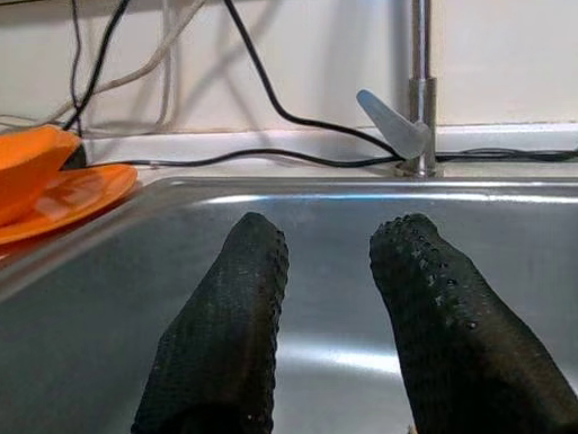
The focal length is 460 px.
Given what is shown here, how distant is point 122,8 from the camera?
16.45 inches

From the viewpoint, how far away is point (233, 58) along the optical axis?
494 millimetres

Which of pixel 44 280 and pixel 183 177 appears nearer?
pixel 44 280

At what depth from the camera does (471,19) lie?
16.26 inches

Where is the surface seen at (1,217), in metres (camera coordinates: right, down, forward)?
(-0.227, 0.000, 0.362)

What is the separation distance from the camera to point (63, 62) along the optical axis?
54.9cm

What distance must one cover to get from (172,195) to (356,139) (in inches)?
7.74

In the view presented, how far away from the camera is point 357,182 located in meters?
0.414

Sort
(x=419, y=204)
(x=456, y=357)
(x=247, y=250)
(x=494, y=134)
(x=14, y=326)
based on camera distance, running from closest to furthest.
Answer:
(x=456, y=357), (x=247, y=250), (x=14, y=326), (x=419, y=204), (x=494, y=134)

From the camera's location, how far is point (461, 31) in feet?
1.377

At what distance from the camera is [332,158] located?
484 mm

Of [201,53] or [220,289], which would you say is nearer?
[220,289]

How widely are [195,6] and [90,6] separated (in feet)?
0.594

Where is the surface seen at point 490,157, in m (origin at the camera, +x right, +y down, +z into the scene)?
(0.199, -0.059, 0.436)

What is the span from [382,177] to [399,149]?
41 mm

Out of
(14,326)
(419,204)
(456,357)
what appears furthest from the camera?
(419,204)

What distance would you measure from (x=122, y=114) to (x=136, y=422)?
1.809ft

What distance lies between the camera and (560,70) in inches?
16.25

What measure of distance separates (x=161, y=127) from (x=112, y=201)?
0.185 m

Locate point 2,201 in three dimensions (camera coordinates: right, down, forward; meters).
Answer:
(-0.220, -0.012, 0.351)

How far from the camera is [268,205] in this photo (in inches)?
16.68

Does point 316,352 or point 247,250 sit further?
point 316,352

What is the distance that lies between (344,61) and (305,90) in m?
0.052
